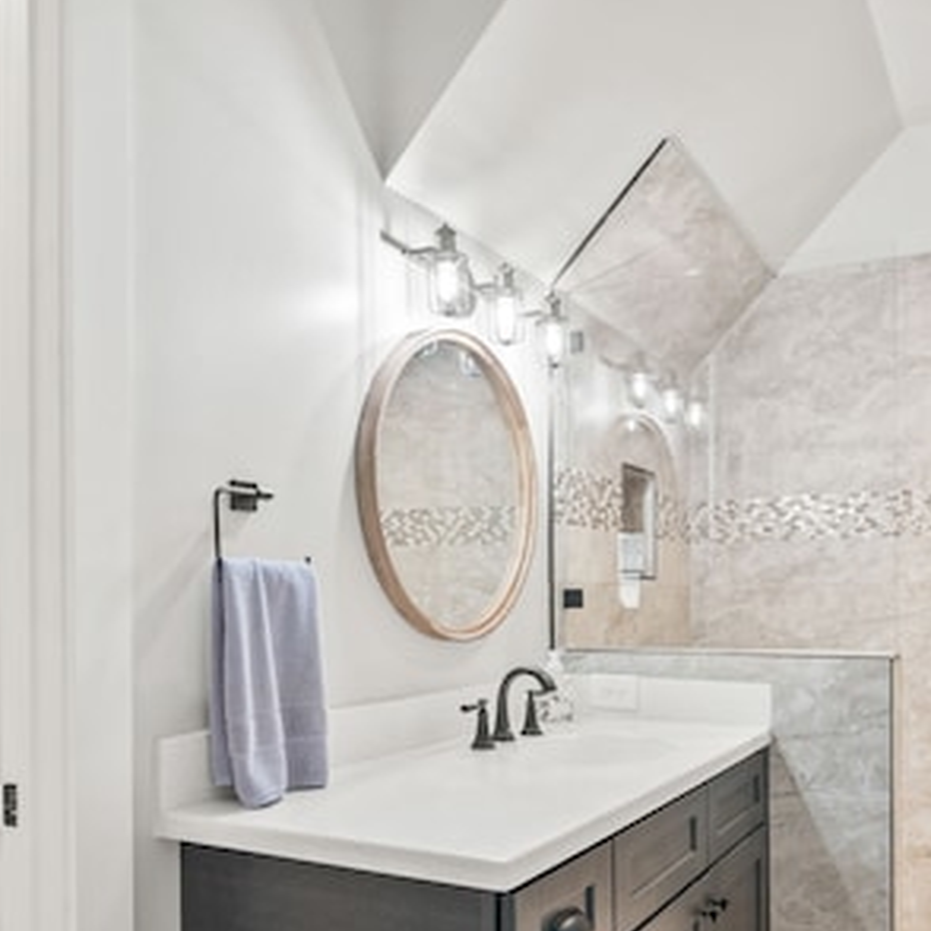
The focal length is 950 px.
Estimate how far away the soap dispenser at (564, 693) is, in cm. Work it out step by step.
Endpoints: (554, 649), (557, 725)
True size ≈ 19.9 cm
Size in pixels = √((557 - 554)² + (725 - 649)²) = 76 px
Depth = focal length · true size / size in pixels = 950 · 19.9 / 76 = 248.8 cm
